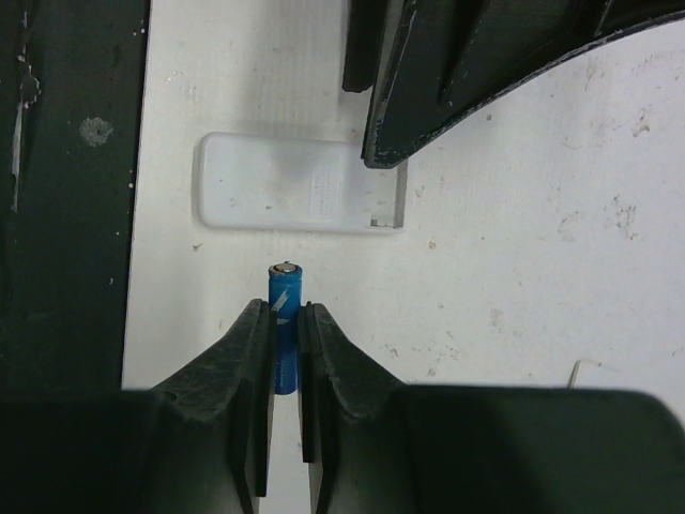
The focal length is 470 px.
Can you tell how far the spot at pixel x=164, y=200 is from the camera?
About 26.5 centimetres.
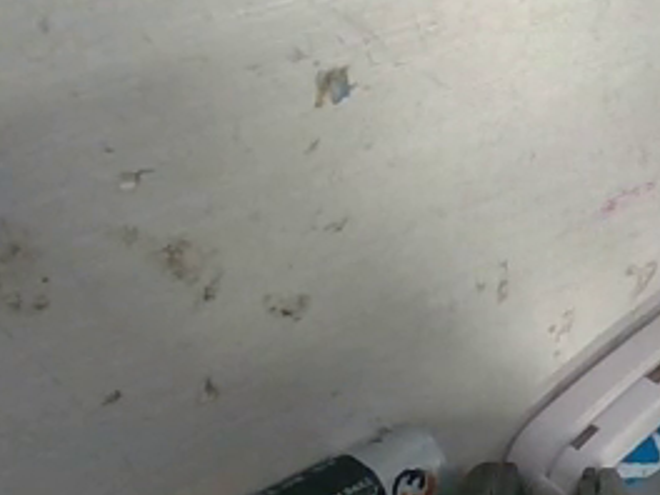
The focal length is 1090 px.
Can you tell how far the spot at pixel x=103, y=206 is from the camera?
About 9.2 centimetres.
